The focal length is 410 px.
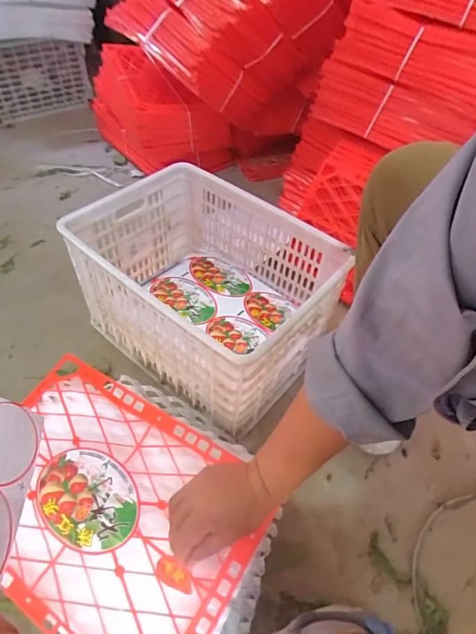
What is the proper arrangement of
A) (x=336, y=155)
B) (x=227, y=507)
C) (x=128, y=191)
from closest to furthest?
(x=227, y=507)
(x=128, y=191)
(x=336, y=155)

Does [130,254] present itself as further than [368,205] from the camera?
Yes

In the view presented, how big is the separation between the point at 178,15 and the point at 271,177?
1.755 ft

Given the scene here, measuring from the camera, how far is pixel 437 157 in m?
0.490

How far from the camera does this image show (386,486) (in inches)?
29.94

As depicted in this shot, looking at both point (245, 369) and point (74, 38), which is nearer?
point (245, 369)

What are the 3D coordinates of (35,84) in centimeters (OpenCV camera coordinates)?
(-75.1, -86.2, 151.3)

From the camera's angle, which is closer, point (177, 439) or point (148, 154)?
point (177, 439)

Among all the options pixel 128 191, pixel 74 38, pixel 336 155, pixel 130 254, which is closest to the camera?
pixel 128 191

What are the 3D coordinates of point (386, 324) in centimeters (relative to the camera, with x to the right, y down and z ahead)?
(13.2, 0.6, 36.2)

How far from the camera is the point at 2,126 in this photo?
1.493 meters

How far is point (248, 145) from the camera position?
4.445ft

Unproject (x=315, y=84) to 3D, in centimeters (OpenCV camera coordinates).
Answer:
(23.8, -71.6, 125.2)

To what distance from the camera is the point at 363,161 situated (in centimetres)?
96.3

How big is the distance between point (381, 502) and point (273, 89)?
1120 mm

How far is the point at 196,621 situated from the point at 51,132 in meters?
1.624

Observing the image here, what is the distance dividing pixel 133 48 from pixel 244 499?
131.1 cm

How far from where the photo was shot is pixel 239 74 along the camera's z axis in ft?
3.572

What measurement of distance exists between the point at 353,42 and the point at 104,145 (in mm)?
891

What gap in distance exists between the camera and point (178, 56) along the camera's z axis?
104.1 centimetres

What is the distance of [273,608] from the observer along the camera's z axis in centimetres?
60.8

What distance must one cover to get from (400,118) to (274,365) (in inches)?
25.39

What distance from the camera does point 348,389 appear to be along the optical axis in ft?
1.255
